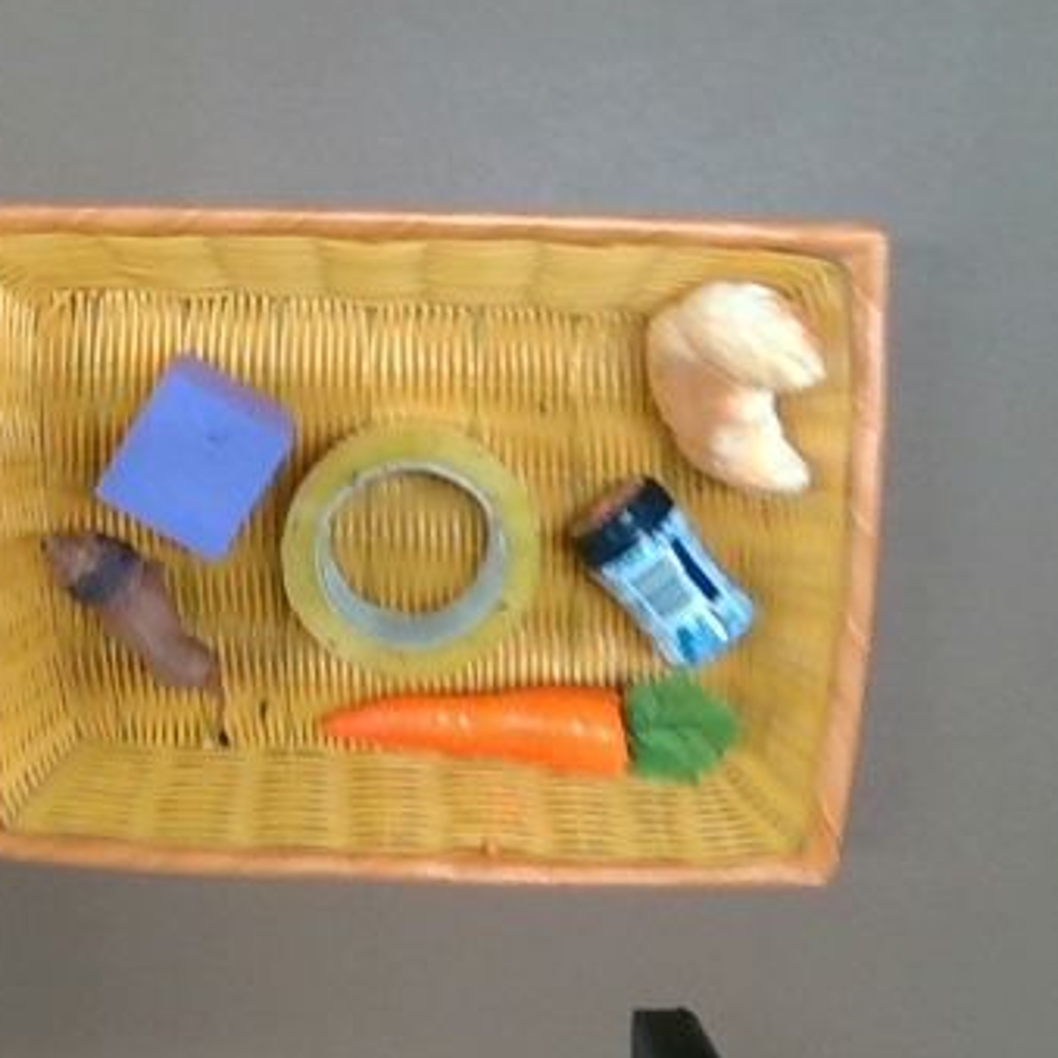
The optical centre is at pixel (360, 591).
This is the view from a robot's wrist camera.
In millimetres, what is the displacement from the camera's optical center to the tape? Use the axes x right, y down, z forward.
12, 22, 549
